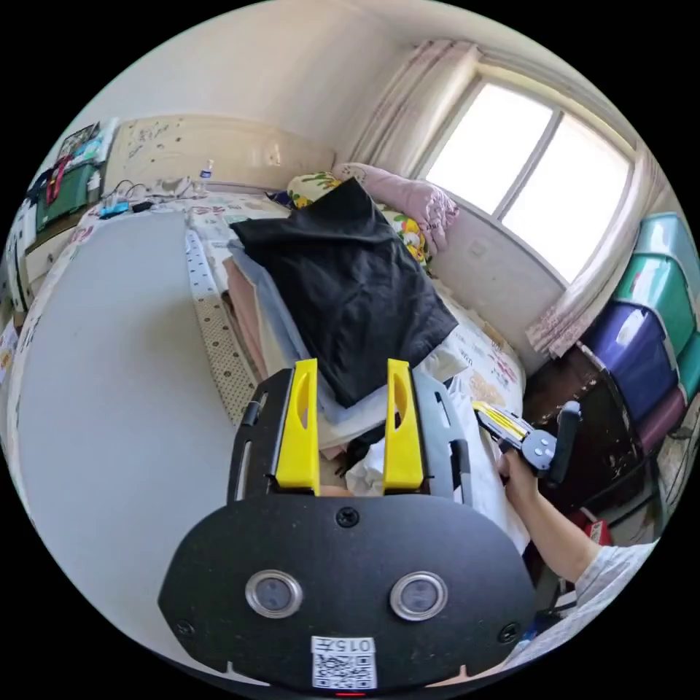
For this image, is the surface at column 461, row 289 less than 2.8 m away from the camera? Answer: Yep.
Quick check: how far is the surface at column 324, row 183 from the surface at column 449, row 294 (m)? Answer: Approximately 1.20 m.
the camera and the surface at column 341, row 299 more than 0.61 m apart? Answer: Nope.
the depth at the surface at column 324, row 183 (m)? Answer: Approximately 1.12 m.
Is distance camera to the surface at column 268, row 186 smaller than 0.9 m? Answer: Nope.
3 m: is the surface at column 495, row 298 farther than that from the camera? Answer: Nope.
